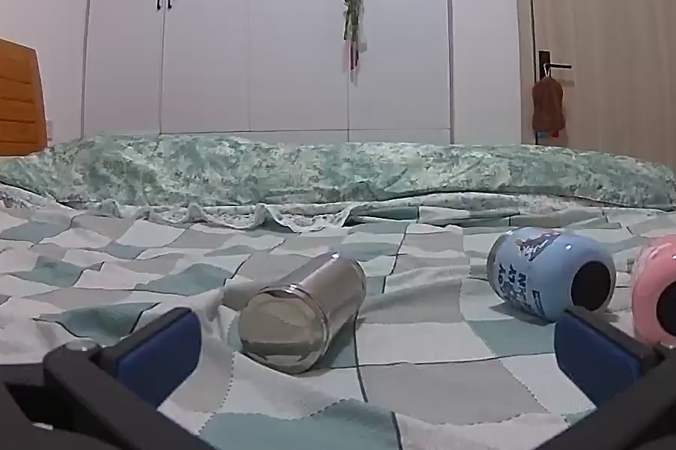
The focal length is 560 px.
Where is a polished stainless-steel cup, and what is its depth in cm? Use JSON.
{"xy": [293, 317], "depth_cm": 36.1}
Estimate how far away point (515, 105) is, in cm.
231.2
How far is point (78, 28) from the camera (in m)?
2.308
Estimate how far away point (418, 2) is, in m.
2.317
